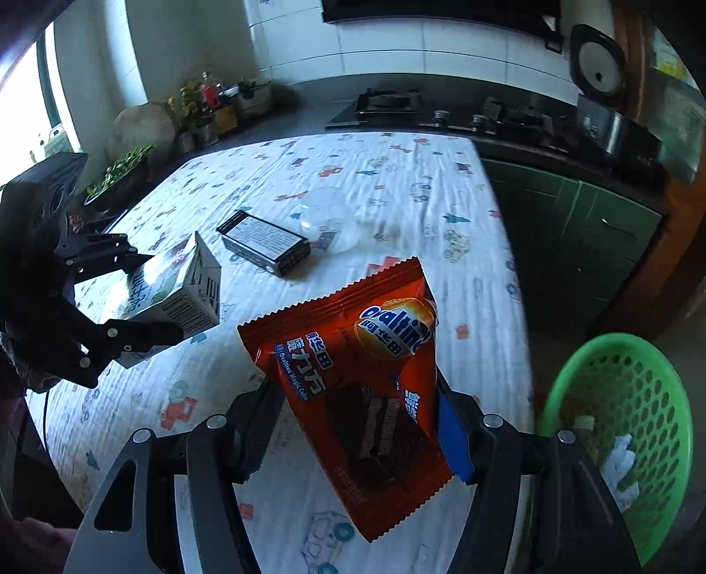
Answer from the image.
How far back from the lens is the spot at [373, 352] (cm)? 8.9 cm
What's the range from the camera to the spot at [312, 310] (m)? 0.100 m
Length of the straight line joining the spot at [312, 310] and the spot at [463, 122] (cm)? 79.0 cm
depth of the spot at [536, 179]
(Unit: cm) 51.6 cm
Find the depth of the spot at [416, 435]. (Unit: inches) 3.8 in
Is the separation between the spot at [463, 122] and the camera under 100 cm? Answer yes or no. Yes
